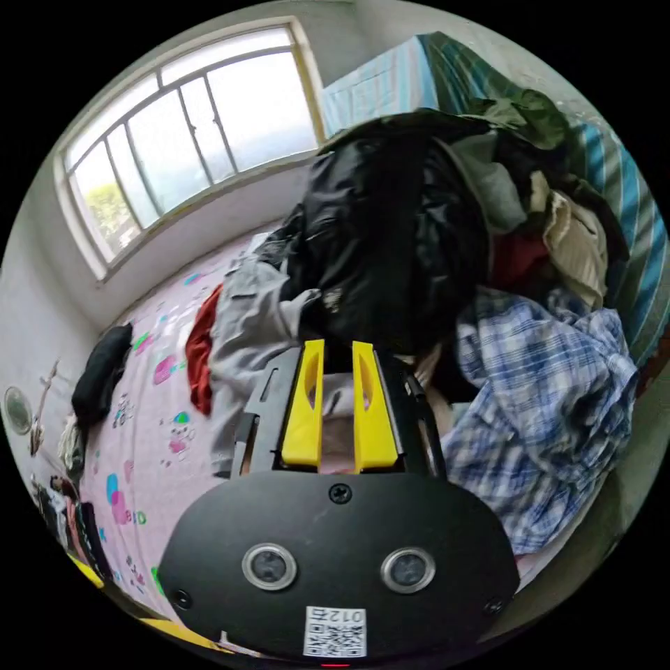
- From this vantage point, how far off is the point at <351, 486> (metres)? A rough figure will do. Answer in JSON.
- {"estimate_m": 0.05}
